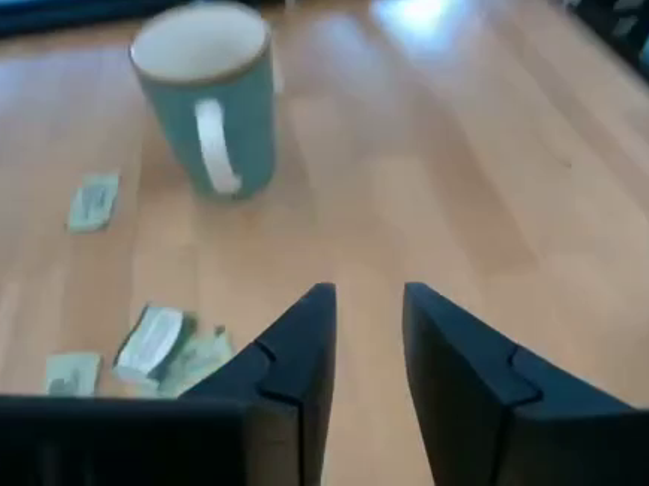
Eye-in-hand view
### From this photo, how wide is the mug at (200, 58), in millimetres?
About 82 millimetres.

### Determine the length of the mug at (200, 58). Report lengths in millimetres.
About 138 millimetres.

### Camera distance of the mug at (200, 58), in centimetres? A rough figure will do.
About 31 centimetres.

